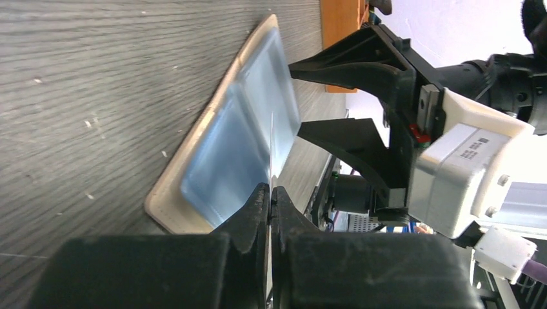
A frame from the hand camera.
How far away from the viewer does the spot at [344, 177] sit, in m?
0.457 meters
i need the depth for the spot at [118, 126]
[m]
0.094 meters
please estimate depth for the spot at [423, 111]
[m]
0.162 meters
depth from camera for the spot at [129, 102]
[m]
0.098 meters
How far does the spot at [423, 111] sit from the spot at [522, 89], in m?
0.071 meters
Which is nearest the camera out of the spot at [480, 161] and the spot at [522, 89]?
The spot at [480, 161]
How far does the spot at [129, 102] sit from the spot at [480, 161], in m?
0.137 meters
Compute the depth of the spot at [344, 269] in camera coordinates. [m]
0.031 meters
